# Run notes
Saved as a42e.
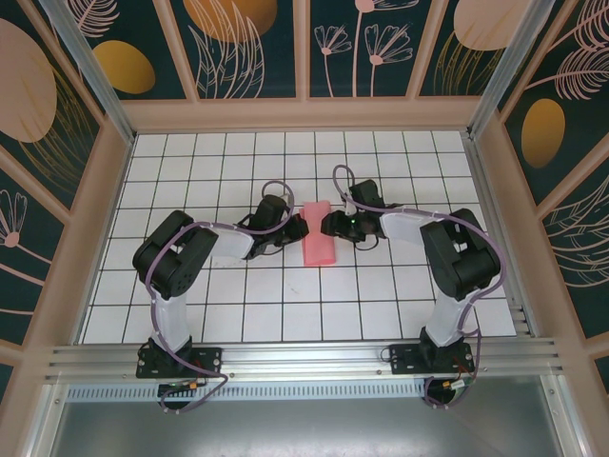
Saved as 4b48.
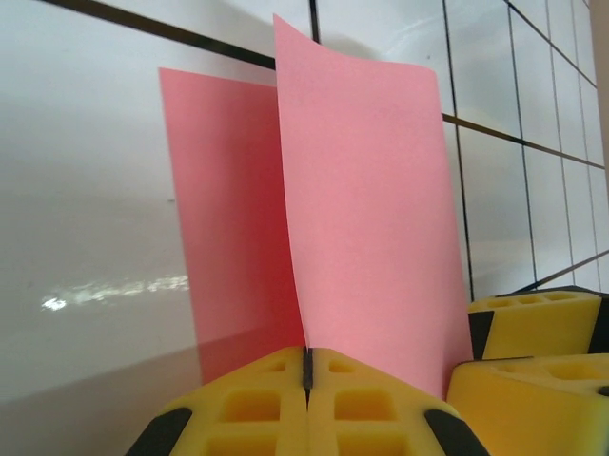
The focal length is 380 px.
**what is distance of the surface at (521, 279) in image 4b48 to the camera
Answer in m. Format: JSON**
{"answer_m": 0.243}

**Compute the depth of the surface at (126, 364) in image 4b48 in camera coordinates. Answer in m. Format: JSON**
{"answer_m": 0.081}

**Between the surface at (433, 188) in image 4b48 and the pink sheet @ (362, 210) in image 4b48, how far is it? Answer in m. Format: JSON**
{"answer_m": 0.040}

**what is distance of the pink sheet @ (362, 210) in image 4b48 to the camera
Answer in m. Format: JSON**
{"answer_m": 0.124}

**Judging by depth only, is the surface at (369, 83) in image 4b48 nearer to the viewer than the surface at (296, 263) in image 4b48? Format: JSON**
{"answer": false}

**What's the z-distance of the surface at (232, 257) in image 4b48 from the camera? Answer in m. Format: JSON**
{"answer_m": 0.101}

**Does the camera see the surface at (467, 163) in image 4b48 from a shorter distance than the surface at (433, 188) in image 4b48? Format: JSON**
{"answer": false}

